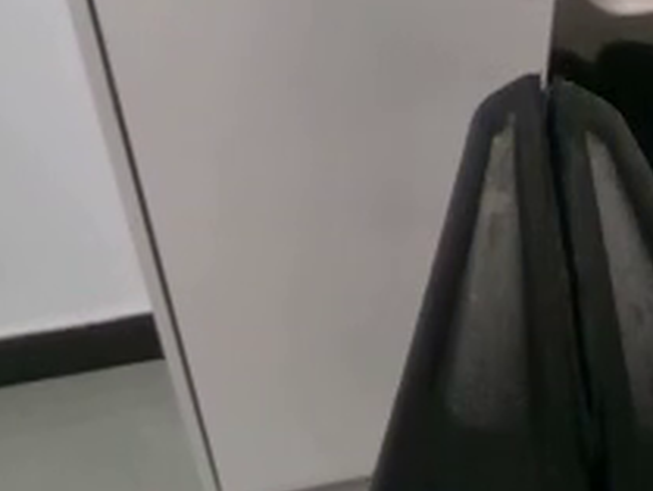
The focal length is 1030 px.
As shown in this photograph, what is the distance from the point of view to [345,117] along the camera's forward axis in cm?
56.9

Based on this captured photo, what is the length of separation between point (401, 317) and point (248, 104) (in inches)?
8.78

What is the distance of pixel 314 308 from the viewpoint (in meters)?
0.685

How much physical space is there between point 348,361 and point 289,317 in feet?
0.247

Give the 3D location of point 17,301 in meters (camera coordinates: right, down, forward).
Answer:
(-0.289, 0.051, 1.027)

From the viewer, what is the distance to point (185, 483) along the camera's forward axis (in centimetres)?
102.6

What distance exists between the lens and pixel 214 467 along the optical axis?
792 millimetres

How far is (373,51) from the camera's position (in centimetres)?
53.9

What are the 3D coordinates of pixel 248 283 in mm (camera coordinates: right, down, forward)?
(-46, 22, 653)

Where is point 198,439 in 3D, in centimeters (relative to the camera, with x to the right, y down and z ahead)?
(-8.7, 13.5, 75.1)

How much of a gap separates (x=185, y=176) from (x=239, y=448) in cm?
27.8

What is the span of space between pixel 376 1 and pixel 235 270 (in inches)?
7.99

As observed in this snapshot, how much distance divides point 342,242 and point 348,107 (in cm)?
10.8

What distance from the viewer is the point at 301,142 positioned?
1.890ft

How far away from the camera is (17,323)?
1047 mm

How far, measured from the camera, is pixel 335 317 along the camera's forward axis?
69.6cm

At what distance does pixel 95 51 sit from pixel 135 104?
4.3 centimetres

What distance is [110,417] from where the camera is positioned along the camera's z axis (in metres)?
1.073
